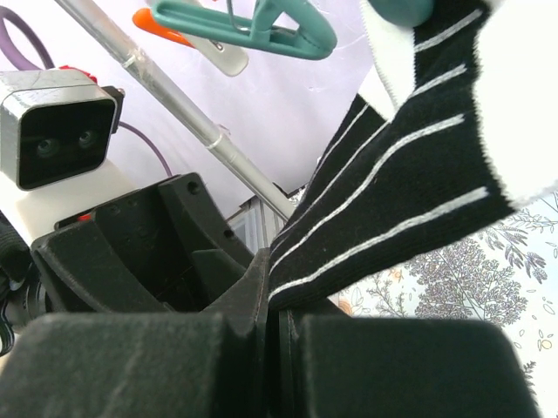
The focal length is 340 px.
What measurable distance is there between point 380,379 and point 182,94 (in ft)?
1.036

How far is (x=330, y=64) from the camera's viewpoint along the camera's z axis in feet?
1.702

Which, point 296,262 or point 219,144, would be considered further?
point 219,144

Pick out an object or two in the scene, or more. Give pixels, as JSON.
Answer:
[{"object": "black-and-white striped sock", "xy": [392, 196]}]

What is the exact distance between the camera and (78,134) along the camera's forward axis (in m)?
0.154

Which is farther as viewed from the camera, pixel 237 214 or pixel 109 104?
pixel 237 214

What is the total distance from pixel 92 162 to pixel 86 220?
0.046 m

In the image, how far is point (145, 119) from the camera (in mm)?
563

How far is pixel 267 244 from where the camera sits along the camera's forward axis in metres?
0.616

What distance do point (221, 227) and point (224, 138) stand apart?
177mm

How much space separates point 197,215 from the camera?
0.179 m

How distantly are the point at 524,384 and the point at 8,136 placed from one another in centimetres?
17.4

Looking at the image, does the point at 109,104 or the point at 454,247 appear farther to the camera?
the point at 454,247

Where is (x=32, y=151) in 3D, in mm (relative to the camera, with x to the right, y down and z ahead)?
(-103, -26, 142)

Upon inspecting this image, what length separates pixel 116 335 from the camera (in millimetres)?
33

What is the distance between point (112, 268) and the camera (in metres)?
0.136

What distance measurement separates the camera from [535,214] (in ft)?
1.175

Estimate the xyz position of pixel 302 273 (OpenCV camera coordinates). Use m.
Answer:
(0.006, 0.015, 0.085)
